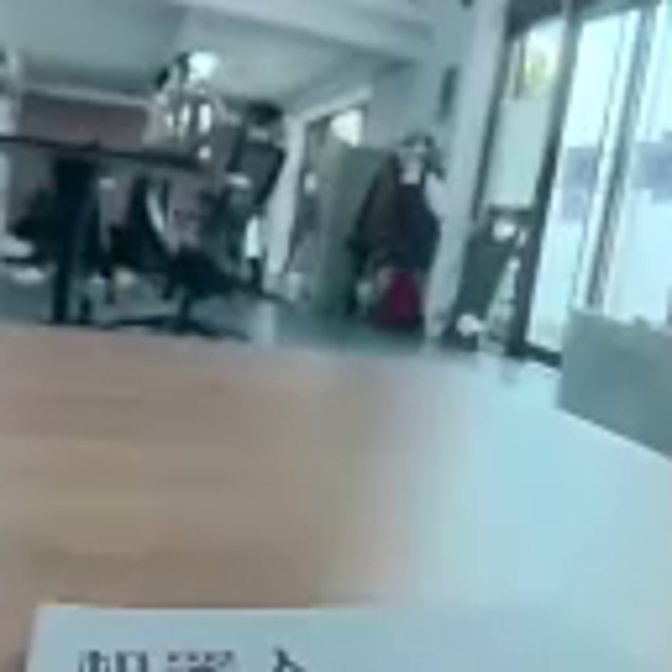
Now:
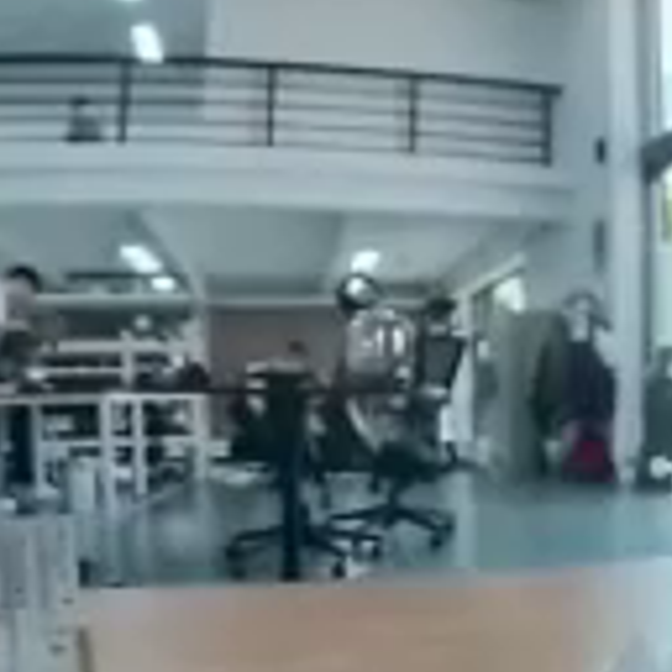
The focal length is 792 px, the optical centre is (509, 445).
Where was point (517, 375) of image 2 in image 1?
[340, 211]
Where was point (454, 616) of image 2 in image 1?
[191, 368]
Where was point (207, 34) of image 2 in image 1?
out of view
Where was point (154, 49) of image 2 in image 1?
out of view
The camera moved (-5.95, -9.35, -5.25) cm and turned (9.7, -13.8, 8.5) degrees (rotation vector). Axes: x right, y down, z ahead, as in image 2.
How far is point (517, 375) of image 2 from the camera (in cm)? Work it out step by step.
Same point in image 1: (340, 211)
Lens distortion: too large to triangulate
Estimated depth ~ 574.0 cm
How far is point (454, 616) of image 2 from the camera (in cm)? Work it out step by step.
Same point in image 1: (191, 368)
Lens distortion: too large to triangulate
Estimated depth ~ 80.9 cm
